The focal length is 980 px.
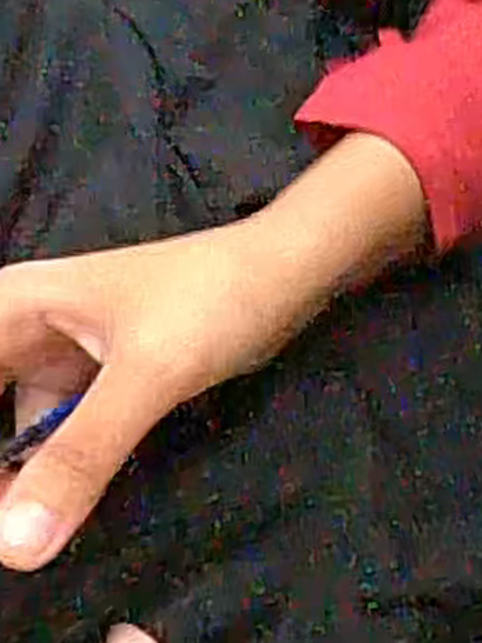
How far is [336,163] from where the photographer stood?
0.330 meters

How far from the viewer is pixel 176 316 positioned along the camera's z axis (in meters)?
0.262

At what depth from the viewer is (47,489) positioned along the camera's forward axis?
0.244 meters

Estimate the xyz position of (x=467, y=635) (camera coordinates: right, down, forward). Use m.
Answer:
(0.071, 0.096, 0.320)

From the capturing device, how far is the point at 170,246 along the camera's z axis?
0.951 feet

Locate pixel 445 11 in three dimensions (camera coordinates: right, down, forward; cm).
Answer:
(8.6, -13.0, 39.5)

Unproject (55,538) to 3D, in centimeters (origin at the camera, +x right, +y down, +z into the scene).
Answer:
(-4.2, 4.8, 24.1)

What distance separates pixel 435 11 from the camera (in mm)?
396

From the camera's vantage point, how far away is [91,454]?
24.7cm

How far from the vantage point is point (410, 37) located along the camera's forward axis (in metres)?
0.395

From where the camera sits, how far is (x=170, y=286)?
27.2 centimetres

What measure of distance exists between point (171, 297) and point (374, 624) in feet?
0.437

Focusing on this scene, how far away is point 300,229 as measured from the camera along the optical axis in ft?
0.996
